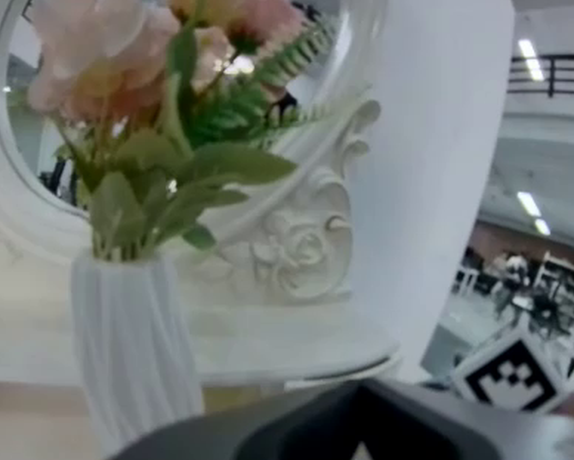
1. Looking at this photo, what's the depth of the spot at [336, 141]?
around 28.9 cm
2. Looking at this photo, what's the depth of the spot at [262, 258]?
around 29.7 cm
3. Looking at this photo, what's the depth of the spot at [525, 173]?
around 218.4 cm
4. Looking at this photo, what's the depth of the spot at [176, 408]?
around 9.8 cm
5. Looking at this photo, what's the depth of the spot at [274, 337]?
around 25.0 cm
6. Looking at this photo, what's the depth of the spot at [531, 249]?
around 284.1 cm
